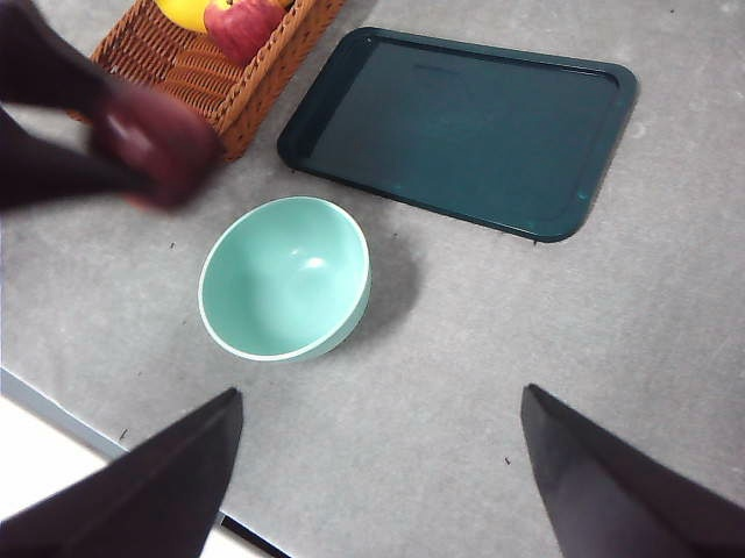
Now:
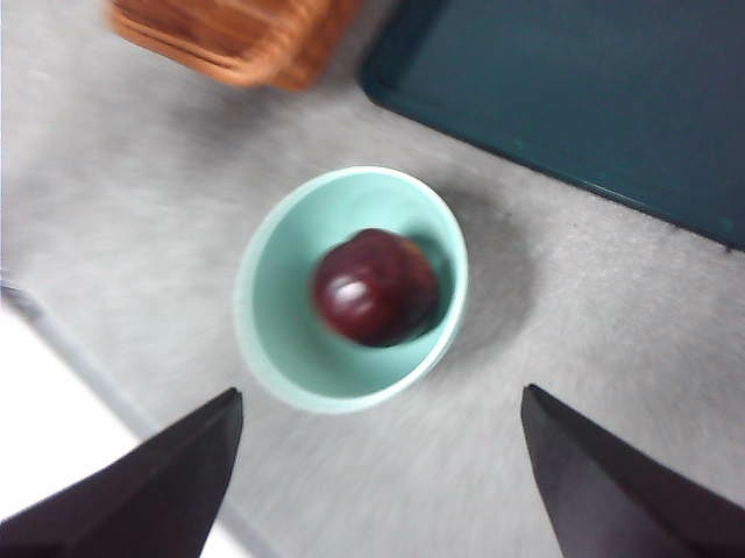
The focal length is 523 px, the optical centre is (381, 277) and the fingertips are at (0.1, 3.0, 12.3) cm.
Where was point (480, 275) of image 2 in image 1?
[379, 276]
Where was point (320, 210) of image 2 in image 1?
[259, 230]
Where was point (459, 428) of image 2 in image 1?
[371, 383]
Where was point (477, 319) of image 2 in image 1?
[379, 306]
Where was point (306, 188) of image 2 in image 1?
[249, 212]
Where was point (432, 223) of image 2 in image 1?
[343, 232]
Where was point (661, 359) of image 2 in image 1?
[501, 314]
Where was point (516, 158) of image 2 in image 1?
[396, 197]
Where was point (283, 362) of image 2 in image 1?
[228, 338]
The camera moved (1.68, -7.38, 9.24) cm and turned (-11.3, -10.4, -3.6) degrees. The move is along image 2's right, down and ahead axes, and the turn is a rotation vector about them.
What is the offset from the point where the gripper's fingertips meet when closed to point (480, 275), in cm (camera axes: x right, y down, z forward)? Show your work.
In image 1: (379, 276)
Lens distortion: small
Without the rotation = (379, 276) rotated by (11.3, 10.4, 3.6) degrees = (480, 173)
Shift in y = 173 - 275 = -102 px
Pixels from centre = 173 - 277 = -104 px
Depth = (focal length · move down - pixels from centre · move ahead) / shift = (523 · (-7.38) - (-104) · 9.24) / (-102) = (-3859.74 - (-960.96)) / (-102) = -2898.78 / (-102) = 28.4 cm
Right of the camera = (x - centre x) · depth / focal length = (480 - 381) · 28.4 / 523 = 5.4 cm
Down from the camera = (y - centre y) · depth / focal length = (275 - 277) · 28.4 / 523 = -0.1 cm
From the fingertips = (right, down, depth) - fingertips = (5.4, -0.1, 28.4) - (0.1, 3.0, 12.3) = (5.3, -3.1, 16.1) cm
Between the fingers? no
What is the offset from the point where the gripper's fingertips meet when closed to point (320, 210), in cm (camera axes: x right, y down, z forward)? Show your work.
In image 1: (259, 230)
Lens distortion: small
Without the rotation = (259, 230) rotated by (11.3, 10.4, 3.6) degrees = (360, 120)
Shift in y = 120 - 210 = -90 px
Pixels from centre = 120 - 277 = -157 px
Depth = (focal length · move down - pixels from centre · move ahead) / shift = (523 · (-7.38) - (-157) · 9.24) / (-90) = (-3859.74 - (-1450.68)) / (-90) = -2409.06 / (-90) = 26.8 cm
Right of the camera = (x - centre x) · depth / focal length = (320 - 381) · 26.8 / 523 = -3.1 cm
Down from the camera = (y - centre y) · depth / focal length = (210 - 277) · 26.8 / 523 = -3.4 cm
From the fingertips = (right, down, depth) - fingertips = (-3.1, -3.4, 26.8) - (0.1, 3.0, 12.3) = (-3.2, -6.4, 14.5) cm
Between the fingers? no
